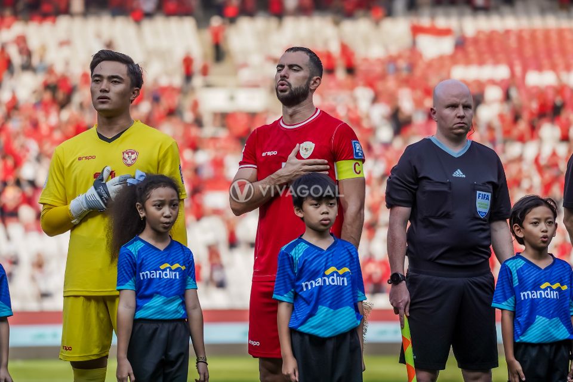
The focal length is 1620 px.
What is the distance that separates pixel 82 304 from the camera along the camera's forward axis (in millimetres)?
8195

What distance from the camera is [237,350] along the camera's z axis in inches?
715

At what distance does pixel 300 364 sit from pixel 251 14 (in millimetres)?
26675

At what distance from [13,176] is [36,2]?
732 centimetres

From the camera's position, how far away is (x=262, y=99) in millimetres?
30609

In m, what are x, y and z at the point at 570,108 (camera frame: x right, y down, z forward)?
(5.28, -1.53, 30.00)

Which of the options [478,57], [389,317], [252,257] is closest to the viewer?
[389,317]

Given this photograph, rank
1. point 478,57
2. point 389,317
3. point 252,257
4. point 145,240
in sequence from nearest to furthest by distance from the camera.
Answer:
1. point 145,240
2. point 389,317
3. point 252,257
4. point 478,57

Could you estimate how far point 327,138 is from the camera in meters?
8.35

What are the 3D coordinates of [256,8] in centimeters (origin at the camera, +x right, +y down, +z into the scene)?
(-62, -381, 3369)

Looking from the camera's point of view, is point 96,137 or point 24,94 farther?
point 24,94

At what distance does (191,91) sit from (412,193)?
22461mm

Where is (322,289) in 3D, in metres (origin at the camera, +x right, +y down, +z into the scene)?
(0.16, 0.44, 7.21)

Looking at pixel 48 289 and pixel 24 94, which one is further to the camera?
pixel 24 94

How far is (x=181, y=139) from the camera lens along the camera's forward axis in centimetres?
2859

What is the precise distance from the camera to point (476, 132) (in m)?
28.7

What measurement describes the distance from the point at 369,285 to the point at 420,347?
1583 centimetres

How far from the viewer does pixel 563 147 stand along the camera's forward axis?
29.0 m

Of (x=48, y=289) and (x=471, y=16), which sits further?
(x=471, y=16)

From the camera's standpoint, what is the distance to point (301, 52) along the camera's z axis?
8609mm

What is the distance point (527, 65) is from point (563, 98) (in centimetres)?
162

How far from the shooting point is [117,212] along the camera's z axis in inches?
311

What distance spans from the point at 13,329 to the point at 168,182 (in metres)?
12.2
